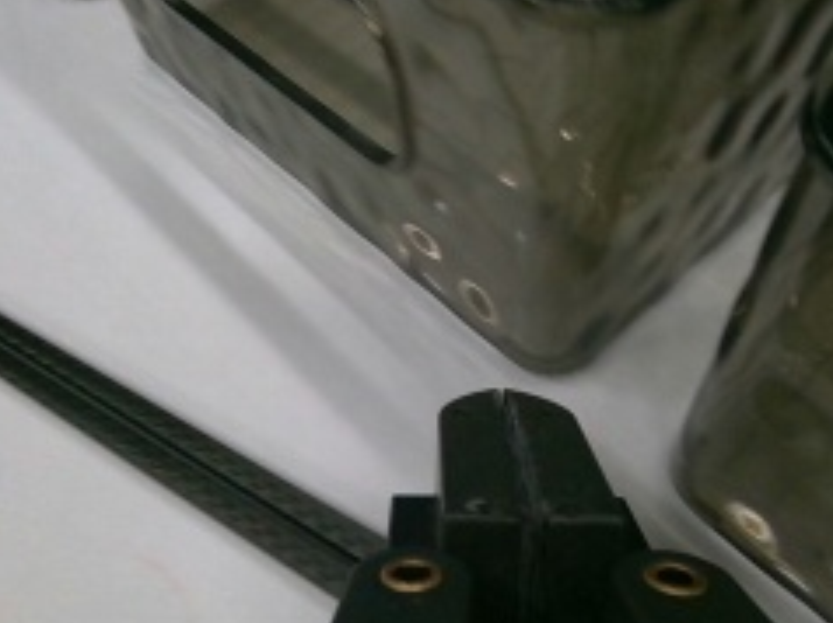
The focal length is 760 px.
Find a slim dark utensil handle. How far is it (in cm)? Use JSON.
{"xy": [271, 512], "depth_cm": 13.3}
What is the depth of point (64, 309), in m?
0.161
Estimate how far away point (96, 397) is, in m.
0.149
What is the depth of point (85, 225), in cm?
17.3
